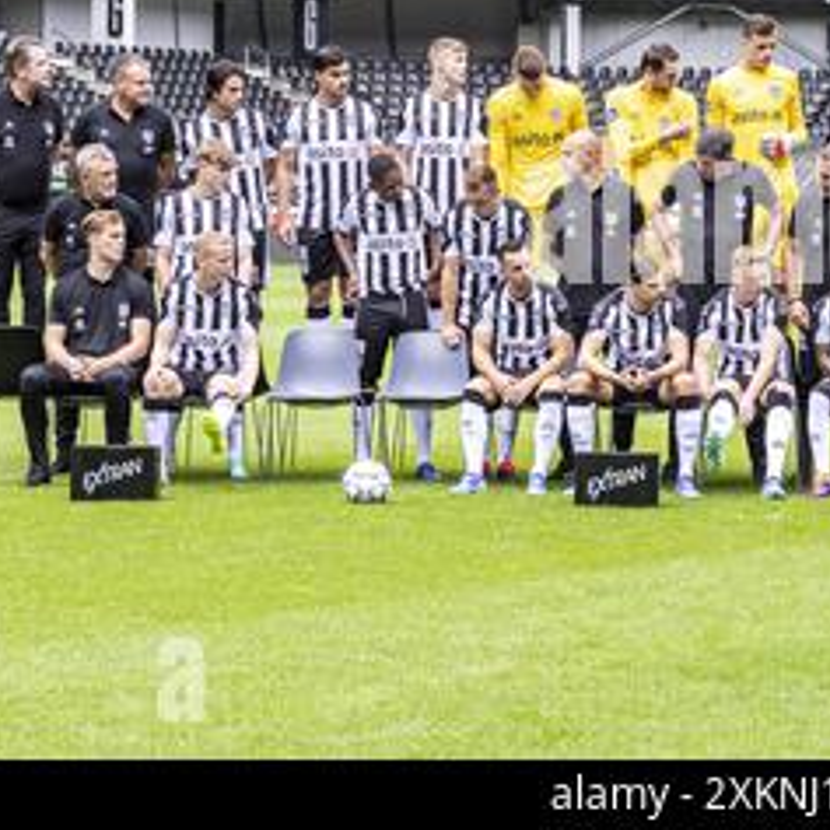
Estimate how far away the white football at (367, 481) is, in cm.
1265.6
